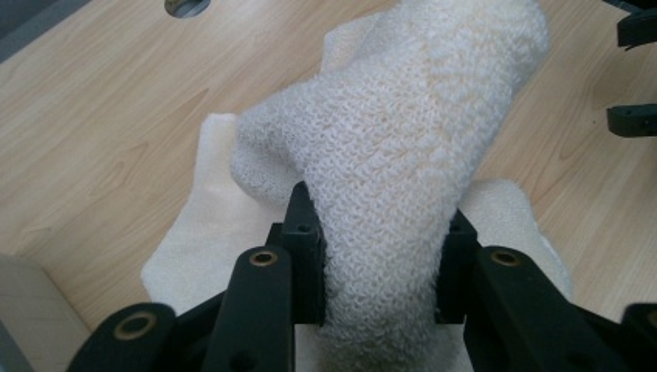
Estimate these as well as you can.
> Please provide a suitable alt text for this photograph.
A black two-jawed gripper holds a bunched piece of pale, looped fabric above a flat surface.
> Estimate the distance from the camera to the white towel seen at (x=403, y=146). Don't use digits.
eight centimetres
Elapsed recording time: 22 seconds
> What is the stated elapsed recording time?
22 seconds
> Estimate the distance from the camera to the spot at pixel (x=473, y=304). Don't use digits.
eight centimetres
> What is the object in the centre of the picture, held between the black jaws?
A white towel
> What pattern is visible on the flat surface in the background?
The surface displays a light wood-grain pattern.
